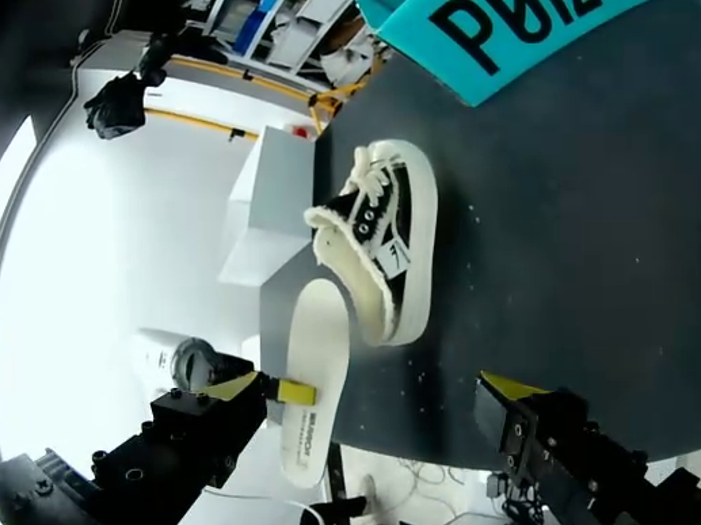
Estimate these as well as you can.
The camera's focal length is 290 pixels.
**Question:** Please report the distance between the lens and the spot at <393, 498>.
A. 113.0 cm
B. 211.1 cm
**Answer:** A.

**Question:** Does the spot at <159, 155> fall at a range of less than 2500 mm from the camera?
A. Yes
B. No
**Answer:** A.

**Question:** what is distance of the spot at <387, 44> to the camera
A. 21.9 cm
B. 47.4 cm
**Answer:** A.

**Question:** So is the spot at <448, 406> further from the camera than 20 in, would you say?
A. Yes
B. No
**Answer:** B.

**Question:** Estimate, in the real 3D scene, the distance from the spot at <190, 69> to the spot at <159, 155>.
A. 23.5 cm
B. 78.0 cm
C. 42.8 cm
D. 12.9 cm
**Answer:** B.

